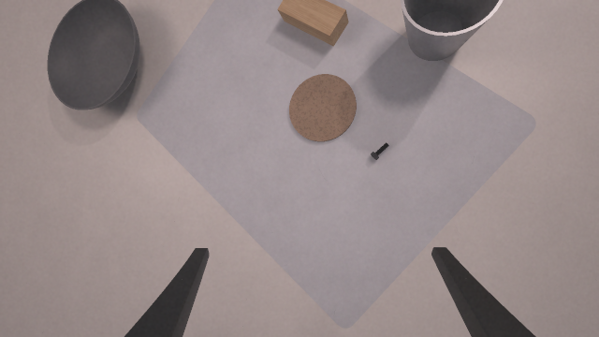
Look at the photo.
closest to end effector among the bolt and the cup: bolt
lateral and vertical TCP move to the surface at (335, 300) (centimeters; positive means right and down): (+3.5, +21.3)
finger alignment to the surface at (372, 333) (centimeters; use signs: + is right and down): (+7.7, +23.4)
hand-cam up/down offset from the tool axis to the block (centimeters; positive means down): -8.6
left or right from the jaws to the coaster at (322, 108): right
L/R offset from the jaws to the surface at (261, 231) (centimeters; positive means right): -6.1
